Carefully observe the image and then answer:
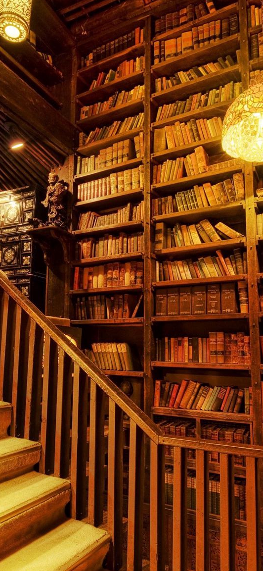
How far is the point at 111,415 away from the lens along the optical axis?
5.59 ft

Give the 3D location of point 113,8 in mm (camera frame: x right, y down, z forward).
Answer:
(-177, -2801, 3644)

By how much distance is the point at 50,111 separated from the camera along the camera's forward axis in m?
3.46

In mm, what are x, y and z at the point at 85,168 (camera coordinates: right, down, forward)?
(-474, -1203, 3695)

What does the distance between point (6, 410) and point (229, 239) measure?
6.43ft

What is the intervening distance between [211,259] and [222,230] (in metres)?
0.25

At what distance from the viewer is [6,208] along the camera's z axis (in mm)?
4801

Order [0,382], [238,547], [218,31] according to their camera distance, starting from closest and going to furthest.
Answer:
[0,382]
[238,547]
[218,31]

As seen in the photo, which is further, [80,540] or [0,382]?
[0,382]

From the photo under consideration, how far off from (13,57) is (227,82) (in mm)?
1985

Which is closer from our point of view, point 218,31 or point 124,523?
point 124,523

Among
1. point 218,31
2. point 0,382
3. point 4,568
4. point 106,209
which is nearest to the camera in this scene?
point 4,568

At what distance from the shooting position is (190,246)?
2962 millimetres

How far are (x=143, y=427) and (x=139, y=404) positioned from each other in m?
1.70

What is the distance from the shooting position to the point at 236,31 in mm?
3019

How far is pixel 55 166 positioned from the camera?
390 cm

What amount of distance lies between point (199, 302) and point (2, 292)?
151cm

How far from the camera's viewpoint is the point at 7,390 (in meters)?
2.12

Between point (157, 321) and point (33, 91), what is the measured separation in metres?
2.35

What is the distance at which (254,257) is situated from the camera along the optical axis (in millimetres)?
2686

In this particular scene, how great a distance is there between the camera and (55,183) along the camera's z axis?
3.64m

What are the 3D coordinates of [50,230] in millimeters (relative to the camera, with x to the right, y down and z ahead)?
(-766, -520, 3410)

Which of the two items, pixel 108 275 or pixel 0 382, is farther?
pixel 108 275
